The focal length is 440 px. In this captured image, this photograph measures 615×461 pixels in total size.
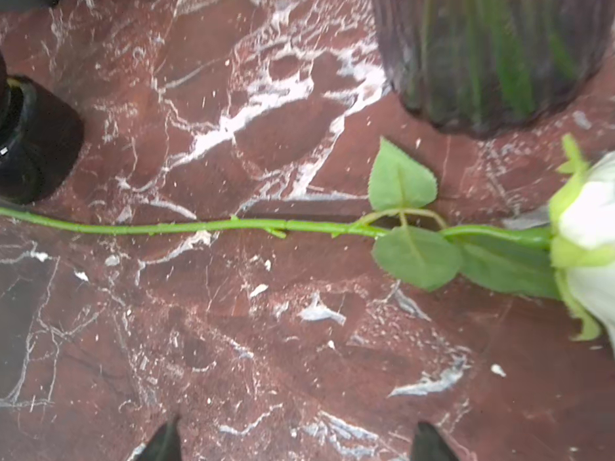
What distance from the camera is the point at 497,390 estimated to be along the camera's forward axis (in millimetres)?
195

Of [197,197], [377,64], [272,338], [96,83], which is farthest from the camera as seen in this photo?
[96,83]

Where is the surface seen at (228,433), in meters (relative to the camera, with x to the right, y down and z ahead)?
(-0.041, 0.096, 0.234)

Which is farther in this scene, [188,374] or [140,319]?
[140,319]

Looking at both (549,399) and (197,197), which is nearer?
(549,399)

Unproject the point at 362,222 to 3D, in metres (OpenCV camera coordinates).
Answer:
(0.027, -0.005, 0.222)

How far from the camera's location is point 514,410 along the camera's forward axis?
19.1cm

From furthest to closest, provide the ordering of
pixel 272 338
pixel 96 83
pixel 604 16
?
pixel 96 83 → pixel 272 338 → pixel 604 16

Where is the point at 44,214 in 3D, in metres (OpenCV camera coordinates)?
(-0.213, -0.013, 0.349)

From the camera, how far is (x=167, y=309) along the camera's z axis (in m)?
0.273

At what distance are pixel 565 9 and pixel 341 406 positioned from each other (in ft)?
0.593

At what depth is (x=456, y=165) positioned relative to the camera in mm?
231

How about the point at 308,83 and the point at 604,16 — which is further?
the point at 308,83

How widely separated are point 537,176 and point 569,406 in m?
0.094

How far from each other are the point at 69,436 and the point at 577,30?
0.327m

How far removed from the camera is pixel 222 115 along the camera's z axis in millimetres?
307

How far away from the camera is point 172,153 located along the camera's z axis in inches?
12.37

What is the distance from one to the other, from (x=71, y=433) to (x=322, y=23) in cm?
29.3

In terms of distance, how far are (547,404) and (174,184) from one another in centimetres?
24.2

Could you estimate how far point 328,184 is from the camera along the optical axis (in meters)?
0.257

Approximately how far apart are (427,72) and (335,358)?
0.134 metres

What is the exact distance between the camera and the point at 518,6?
0.516 ft

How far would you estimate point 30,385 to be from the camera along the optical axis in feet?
0.975
